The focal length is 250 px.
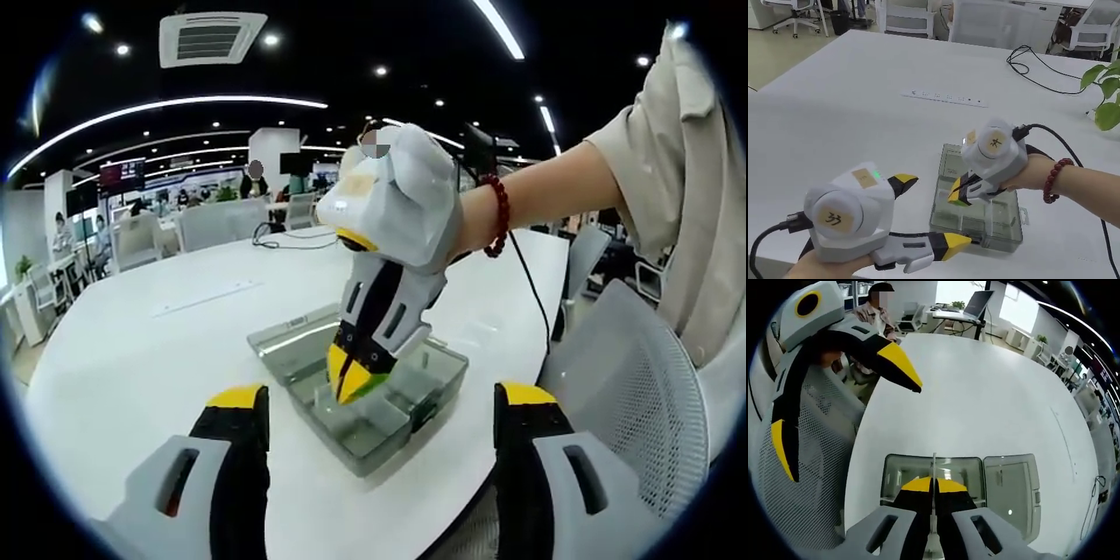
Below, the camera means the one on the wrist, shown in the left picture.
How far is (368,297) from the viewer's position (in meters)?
0.190

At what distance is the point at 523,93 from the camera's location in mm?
2788

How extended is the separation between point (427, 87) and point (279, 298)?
469.5 centimetres

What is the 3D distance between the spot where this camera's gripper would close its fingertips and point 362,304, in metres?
0.085

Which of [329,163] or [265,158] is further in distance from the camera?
[329,163]

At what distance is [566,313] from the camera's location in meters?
0.921

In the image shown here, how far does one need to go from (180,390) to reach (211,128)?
6.172 meters

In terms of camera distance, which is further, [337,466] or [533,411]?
[337,466]

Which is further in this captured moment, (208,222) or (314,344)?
(208,222)

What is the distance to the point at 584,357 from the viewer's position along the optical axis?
0.675ft

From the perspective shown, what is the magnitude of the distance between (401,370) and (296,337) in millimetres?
145

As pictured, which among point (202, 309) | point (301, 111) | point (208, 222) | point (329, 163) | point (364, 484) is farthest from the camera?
point (329, 163)

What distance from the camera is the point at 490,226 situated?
169mm

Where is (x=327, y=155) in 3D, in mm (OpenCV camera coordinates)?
(-1316, -3105, 5533)

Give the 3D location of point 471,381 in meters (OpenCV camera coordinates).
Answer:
(0.116, 0.127, 0.275)

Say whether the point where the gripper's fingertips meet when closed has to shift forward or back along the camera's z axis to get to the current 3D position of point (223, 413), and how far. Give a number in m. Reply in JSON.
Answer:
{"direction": "back", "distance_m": 0.049}

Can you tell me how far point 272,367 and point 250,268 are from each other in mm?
507

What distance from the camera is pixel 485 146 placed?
182.7cm

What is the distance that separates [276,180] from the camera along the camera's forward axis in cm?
476.1

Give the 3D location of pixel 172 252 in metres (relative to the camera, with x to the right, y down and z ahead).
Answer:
(-1.894, -0.245, 1.643)

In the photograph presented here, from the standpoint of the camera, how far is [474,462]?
16.8cm

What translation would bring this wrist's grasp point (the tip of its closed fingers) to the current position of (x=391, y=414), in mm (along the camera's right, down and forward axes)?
(9, 83, 114)

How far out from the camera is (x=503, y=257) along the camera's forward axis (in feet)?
2.657

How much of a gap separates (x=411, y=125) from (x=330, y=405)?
26.0 cm

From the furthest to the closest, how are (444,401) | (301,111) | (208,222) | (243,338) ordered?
(301,111) > (208,222) > (243,338) > (444,401)

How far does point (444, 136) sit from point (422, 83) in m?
1.994

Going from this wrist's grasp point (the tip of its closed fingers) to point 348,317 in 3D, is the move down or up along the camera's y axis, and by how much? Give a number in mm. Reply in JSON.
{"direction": "up", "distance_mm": 29}
